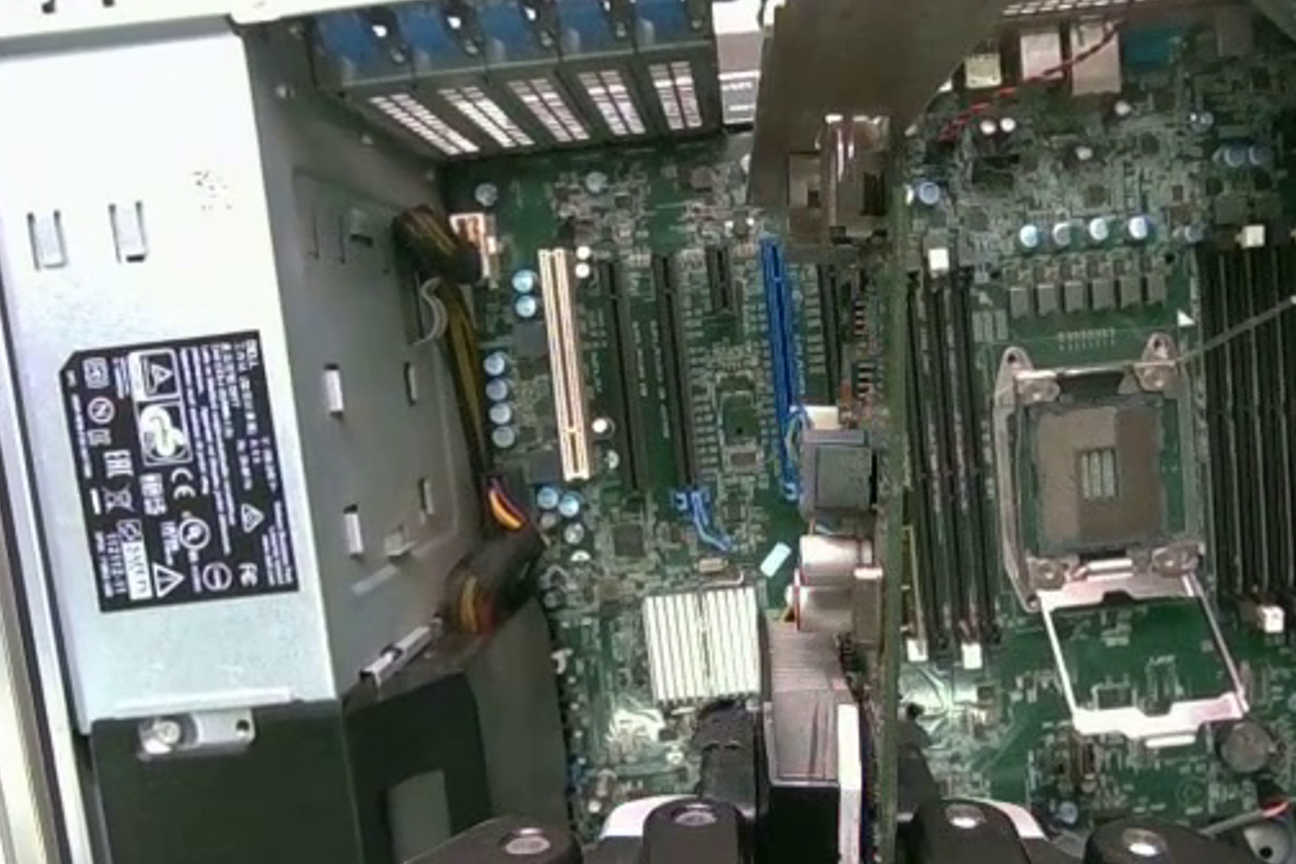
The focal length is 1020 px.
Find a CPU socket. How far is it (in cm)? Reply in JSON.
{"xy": [1094, 438], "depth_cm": 38.7}
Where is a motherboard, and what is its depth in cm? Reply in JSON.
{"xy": [1117, 237], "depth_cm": 38.1}
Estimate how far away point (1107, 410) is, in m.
0.386
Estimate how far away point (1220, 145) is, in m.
0.379
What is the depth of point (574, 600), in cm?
39.4
